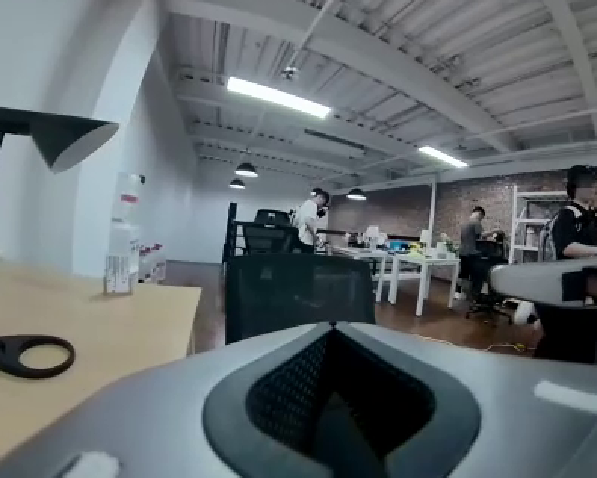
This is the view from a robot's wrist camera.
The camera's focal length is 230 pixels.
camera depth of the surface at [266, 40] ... 196 centimetres
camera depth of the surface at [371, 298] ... 76 centimetres
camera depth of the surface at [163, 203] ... 351 centimetres
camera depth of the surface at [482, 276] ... 232 centimetres
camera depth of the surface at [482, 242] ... 219 centimetres
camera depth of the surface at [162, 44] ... 174 centimetres
